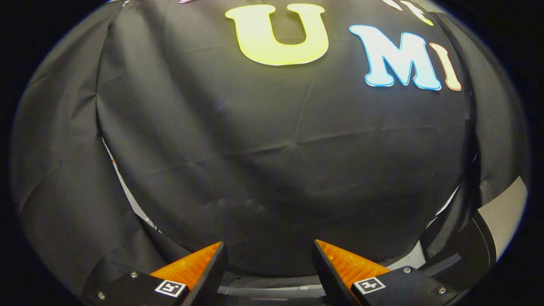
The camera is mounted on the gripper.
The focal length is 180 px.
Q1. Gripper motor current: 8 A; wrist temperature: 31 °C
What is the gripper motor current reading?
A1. The gripper motor current is 8 A.

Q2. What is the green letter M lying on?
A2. The M is blue, and it's on black fabric.

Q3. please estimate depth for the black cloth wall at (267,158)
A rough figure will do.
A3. 54 cm

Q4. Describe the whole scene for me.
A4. A wide-angle view looks onto a large expanse of black fabric with colorful letter cutouts near the top. Two gripper fingers with orange inner parts and black-and-white square markers reach in from the bottom. The corners of the picture are dark.

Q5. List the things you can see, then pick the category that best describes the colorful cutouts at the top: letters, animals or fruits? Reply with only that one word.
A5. Letters

